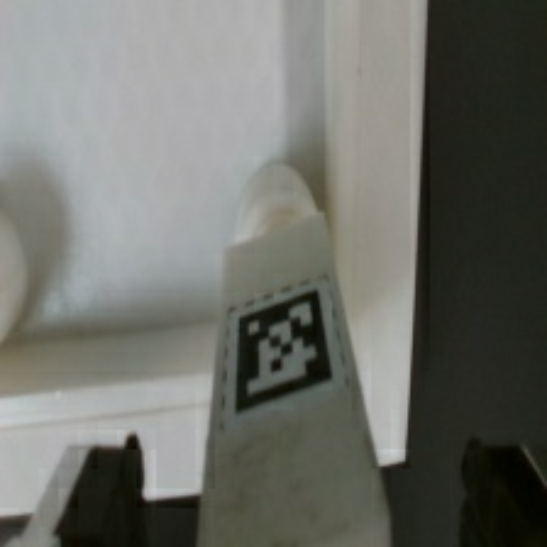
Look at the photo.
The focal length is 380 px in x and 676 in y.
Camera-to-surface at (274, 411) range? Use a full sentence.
The z-distance from the camera to the surface at (274, 411) is 0.078 m.
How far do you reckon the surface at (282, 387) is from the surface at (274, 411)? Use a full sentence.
The estimated distance from the surface at (274, 411) to the surface at (282, 387) is 0.004 m.
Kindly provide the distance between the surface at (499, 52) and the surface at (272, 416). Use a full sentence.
The surface at (272, 416) lies at a distance from the surface at (499, 52) of about 0.130 m.
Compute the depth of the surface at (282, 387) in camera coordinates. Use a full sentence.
The distance from the camera to the surface at (282, 387) comes out to 0.081 m.
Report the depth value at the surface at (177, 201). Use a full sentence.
From the lens, the surface at (177, 201) is about 0.150 m away.
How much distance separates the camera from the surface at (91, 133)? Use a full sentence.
In this image, the depth of the surface at (91, 133) is roughly 0.144 m.
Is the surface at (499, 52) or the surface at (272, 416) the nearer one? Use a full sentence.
Between the surface at (499, 52) and the surface at (272, 416), the one closer to the camera is the surface at (272, 416).
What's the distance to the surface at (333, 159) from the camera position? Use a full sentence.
The camera sees the surface at (333, 159) at a depth of 0.132 m.
